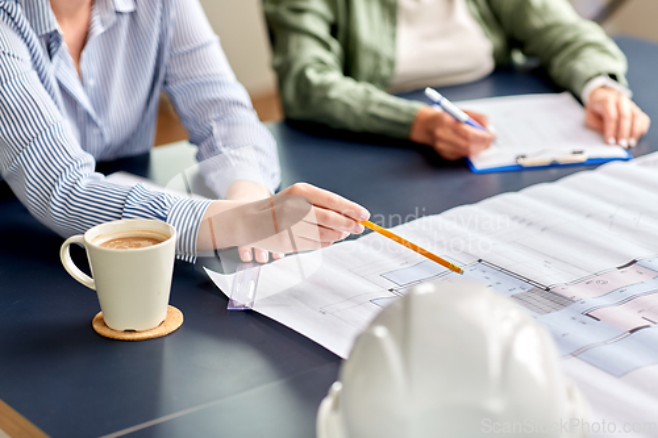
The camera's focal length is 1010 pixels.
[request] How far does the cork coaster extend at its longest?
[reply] 82 millimeters.
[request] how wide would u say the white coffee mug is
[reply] 83 millimeters.
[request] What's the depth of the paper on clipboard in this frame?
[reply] 1406 millimeters.
